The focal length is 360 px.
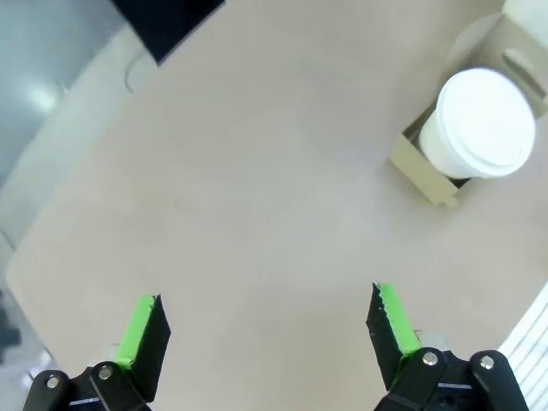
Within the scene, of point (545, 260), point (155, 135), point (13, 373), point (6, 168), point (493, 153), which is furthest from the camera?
point (6, 168)

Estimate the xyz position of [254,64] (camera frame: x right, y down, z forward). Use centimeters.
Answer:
(-2.7, -19.8, 48.0)

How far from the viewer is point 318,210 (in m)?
0.43

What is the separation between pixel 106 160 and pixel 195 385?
0.35 metres

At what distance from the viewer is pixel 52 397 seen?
0.08 m

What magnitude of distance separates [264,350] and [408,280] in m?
0.19

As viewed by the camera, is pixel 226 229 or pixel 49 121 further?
pixel 49 121

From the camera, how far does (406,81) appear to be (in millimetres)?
440

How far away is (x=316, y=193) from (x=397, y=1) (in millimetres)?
320

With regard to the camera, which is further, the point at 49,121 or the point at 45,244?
the point at 49,121

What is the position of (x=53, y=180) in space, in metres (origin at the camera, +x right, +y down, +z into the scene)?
(-1.137, -0.132, 1.625)

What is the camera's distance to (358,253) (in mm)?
418

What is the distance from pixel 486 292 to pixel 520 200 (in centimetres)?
12.7

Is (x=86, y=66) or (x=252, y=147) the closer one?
(x=252, y=147)

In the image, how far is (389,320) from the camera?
0.12m

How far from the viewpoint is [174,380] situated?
1.412ft

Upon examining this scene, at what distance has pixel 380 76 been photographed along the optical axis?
1.465ft

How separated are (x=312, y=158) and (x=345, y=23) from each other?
21.0cm

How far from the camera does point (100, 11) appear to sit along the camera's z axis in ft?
5.79

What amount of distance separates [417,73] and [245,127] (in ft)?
0.81

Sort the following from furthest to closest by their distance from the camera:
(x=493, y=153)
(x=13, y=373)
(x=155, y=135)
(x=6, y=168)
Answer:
(x=6, y=168)
(x=13, y=373)
(x=155, y=135)
(x=493, y=153)

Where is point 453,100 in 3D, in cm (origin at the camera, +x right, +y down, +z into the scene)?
(14.3, -8.3, 25.4)

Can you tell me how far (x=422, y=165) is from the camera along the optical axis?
0.36 meters
